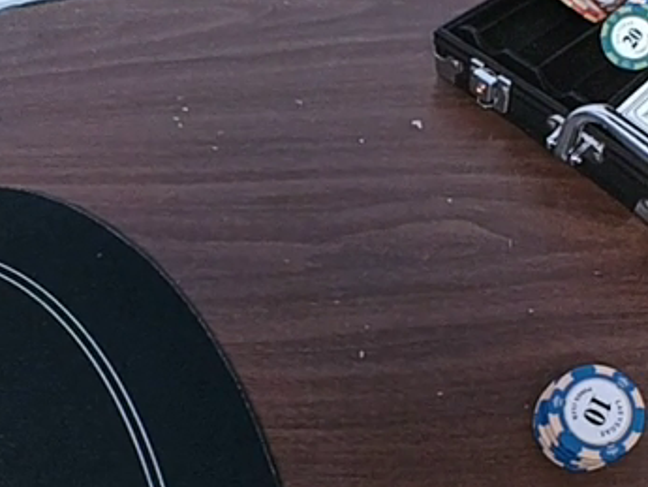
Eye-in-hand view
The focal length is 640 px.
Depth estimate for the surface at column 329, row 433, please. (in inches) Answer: Around 10.0 inches.
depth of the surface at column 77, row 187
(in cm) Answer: I'd say 34.6 centimetres.
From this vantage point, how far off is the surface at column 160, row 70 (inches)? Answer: Roughly 15.4 inches from the viewpoint.
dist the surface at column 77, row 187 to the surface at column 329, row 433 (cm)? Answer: My estimate is 20.2 centimetres.
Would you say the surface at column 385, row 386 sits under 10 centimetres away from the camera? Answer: no
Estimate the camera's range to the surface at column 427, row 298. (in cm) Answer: About 28.2 centimetres.
